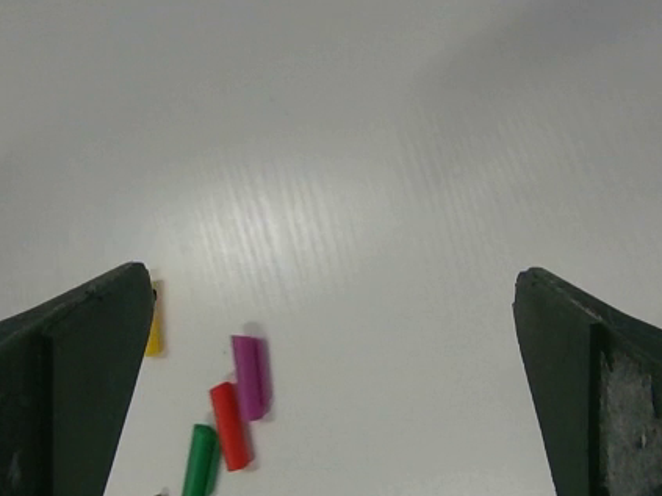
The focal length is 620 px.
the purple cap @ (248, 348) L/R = left
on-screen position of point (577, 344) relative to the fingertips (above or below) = below
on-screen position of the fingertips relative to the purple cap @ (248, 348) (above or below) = above
